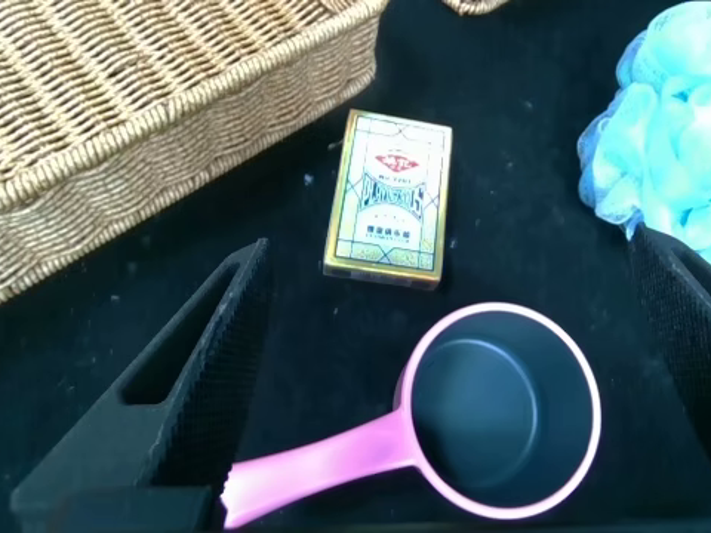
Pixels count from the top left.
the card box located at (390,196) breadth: 60 mm
